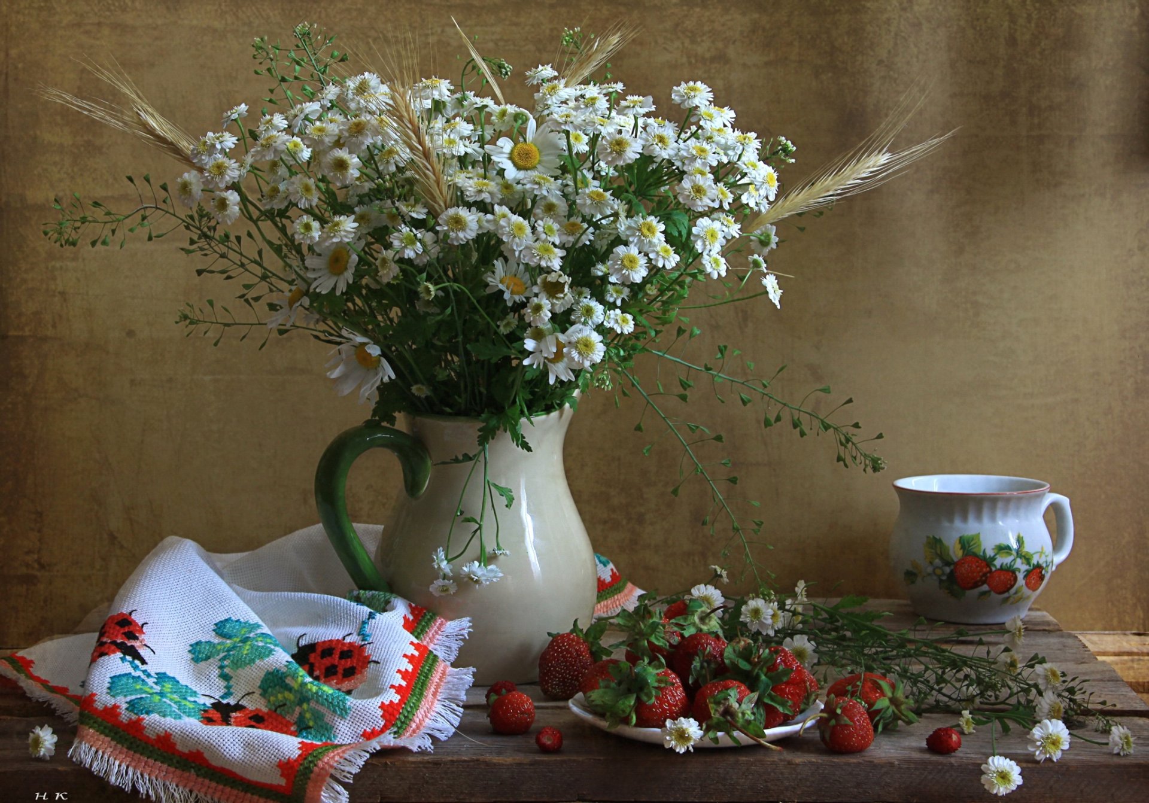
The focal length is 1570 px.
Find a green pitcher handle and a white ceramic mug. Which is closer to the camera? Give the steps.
Green pitcher handle: at (338, 490), depth ≈ 94.4 cm
White ceramic mug: at (976, 544), depth ≈ 105.1 cm
Comparison: 94.4 < 105.1
Closer to the camera: green pitcher handle
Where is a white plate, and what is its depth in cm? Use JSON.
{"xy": [659, 740], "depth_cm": 83.5}
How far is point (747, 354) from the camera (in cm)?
125.8
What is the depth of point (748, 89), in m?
1.238
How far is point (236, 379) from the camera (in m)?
1.257
